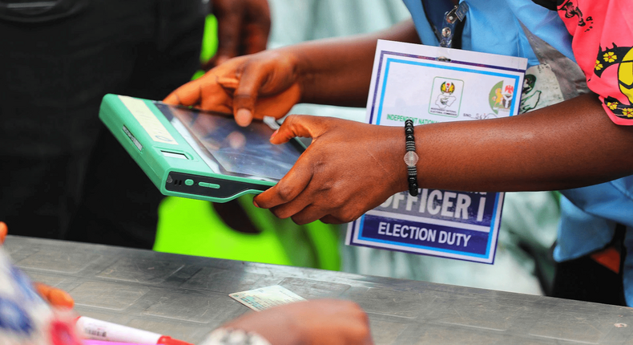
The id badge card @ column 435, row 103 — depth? It's about 85.4 cm away.
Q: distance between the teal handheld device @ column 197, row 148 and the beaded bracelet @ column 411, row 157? roughly 18.8 cm
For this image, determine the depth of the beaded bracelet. Close to 77.3 cm.
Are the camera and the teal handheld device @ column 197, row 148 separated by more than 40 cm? Yes.
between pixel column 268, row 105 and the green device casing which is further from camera Pixel column 268, row 105 is further away.
